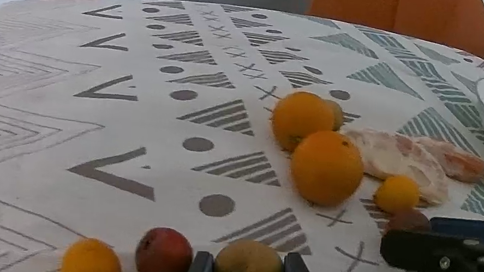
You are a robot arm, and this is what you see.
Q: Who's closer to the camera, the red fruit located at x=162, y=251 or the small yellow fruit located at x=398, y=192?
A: red fruit
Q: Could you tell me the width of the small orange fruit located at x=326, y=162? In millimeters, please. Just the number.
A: 40
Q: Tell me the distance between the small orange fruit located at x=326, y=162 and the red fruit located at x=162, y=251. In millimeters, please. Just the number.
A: 99
